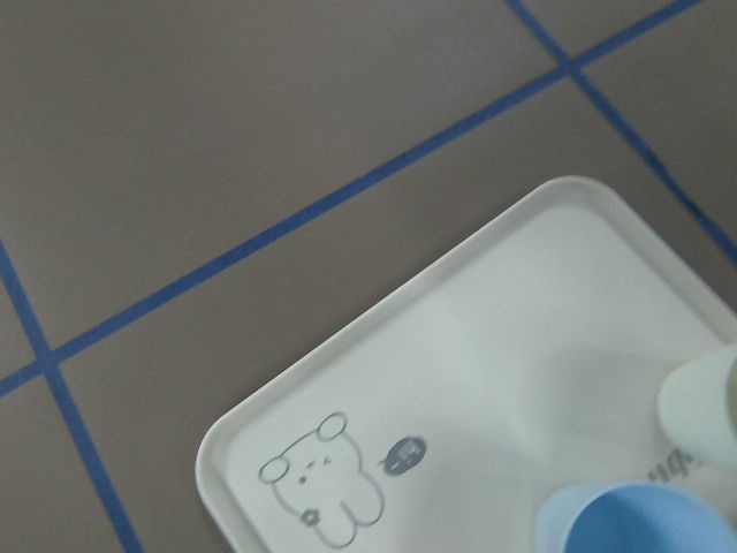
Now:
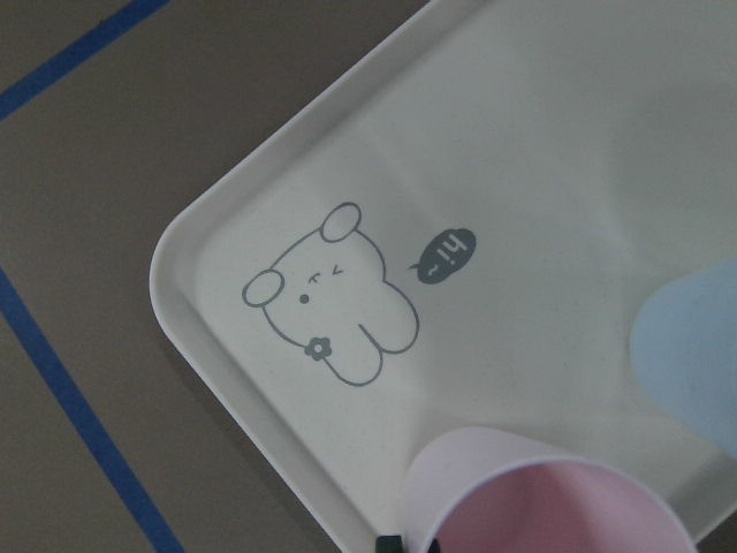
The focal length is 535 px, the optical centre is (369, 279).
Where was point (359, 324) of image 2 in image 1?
[341, 501]
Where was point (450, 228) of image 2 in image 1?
[408, 436]
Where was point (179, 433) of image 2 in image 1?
out of view
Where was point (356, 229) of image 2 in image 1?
[342, 432]
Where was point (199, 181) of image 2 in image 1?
[238, 389]
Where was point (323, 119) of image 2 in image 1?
[326, 353]
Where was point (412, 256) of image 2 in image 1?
[381, 454]
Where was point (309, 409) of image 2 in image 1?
out of view
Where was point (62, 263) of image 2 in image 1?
[137, 440]
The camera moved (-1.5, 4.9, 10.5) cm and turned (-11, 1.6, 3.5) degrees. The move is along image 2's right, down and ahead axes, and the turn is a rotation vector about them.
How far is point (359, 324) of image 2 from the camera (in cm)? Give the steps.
In image 1: (341, 501)
Lens distortion: small
Without the rotation = (341, 501) rotated by (11, -1.6, -3.5) degrees = (338, 390)
Parallax in y = 390 - 324 = 66 px
Pixels from centre = 390 - 279 = 111 px
Depth = (focal length * move down - pixels from centre * move ahead) / parallax = (535 * 4.9 - 111 * 10.5) / 66 = (2621.5 - 1165.5) / 66 = 1456 / 66 = 22.1 cm
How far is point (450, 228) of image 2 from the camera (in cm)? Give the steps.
In image 1: (408, 436)
Lens distortion: small
Without the rotation = (408, 436) rotated by (11, -1.6, -3.5) degrees = (398, 327)
Parallax in y = 327 - 228 = 99 px
Pixels from centre = 327 - 279 = 48 px
Depth = (focal length * move down - pixels from centre * move ahead) / parallax = (535 * 4.9 - 48 * 10.5) / 99 = (2621.5 - 504) / 99 = 2117.5 / 99 = 21.4 cm
